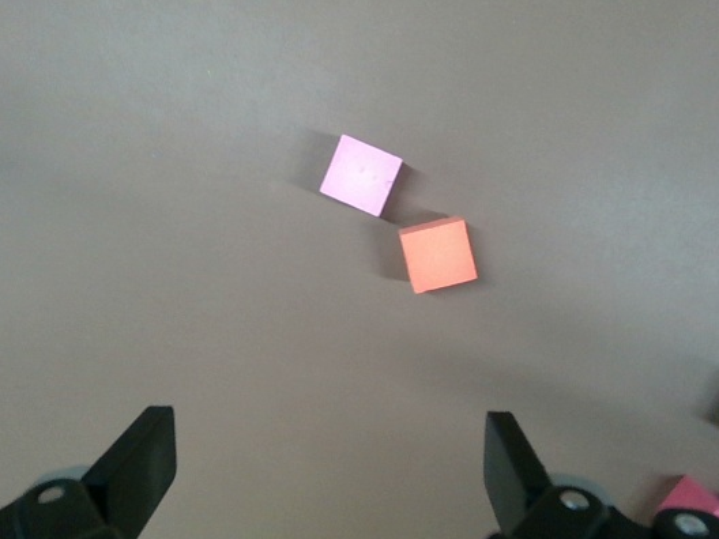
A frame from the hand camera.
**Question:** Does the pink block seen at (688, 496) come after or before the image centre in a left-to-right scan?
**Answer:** after

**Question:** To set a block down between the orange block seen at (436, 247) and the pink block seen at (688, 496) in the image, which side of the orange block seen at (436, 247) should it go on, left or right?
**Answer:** right

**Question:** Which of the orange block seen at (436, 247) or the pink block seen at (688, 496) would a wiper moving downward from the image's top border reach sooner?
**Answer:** the orange block

